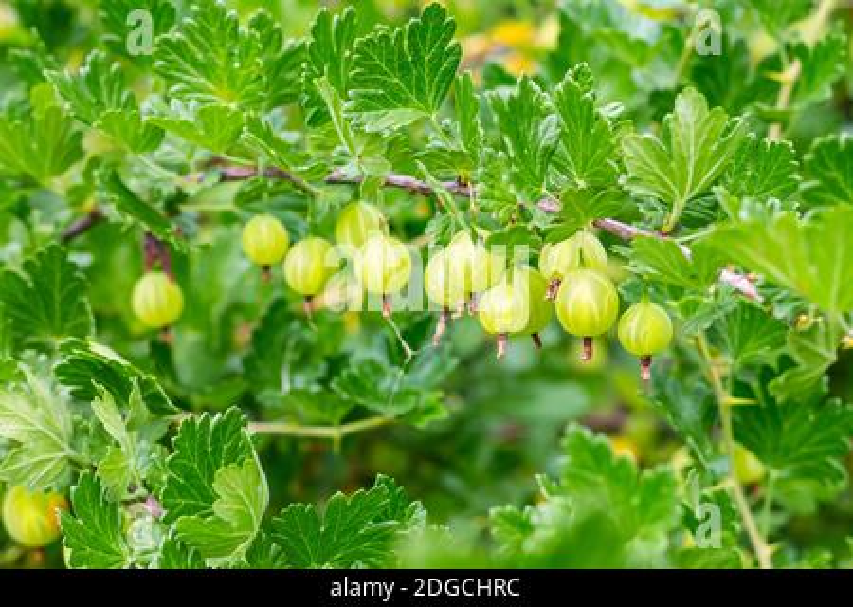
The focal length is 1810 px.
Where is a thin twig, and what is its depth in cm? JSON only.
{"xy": [319, 429], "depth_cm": 61.0}
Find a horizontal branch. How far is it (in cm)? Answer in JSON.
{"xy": [465, 190], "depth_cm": 50.0}
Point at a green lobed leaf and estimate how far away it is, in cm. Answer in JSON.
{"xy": [594, 513], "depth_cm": 40.4}
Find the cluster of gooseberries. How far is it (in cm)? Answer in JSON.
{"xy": [448, 281], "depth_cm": 48.2}
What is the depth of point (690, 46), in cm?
62.7
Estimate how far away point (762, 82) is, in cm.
61.7
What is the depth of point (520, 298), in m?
0.481
